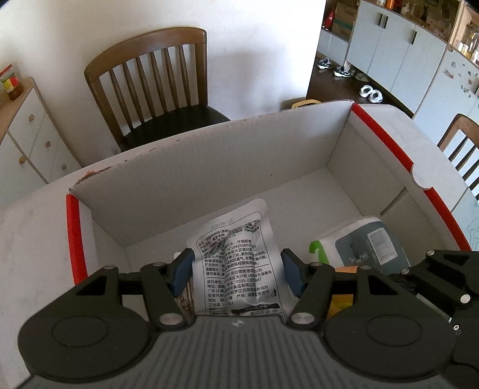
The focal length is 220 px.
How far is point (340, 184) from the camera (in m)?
0.266
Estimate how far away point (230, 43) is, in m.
0.767
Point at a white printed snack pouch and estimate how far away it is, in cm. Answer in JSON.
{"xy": [238, 270], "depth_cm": 12.7}
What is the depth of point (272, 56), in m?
0.891
